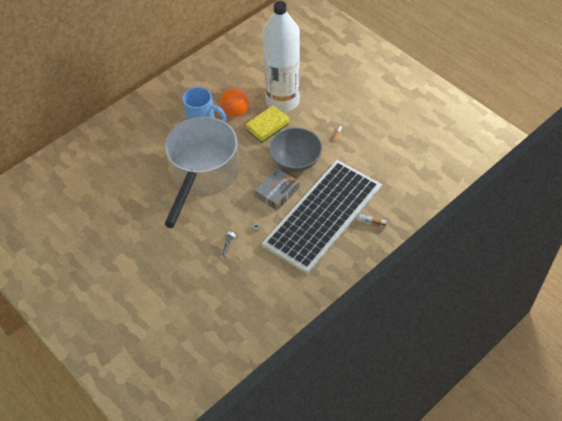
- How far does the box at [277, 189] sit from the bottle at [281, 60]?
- roughly 0.31 meters
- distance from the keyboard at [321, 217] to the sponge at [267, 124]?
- roughly 0.31 meters
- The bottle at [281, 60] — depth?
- roughly 1.94 meters
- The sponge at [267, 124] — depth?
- roughly 2.03 meters
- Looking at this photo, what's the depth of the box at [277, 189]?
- roughly 1.91 meters
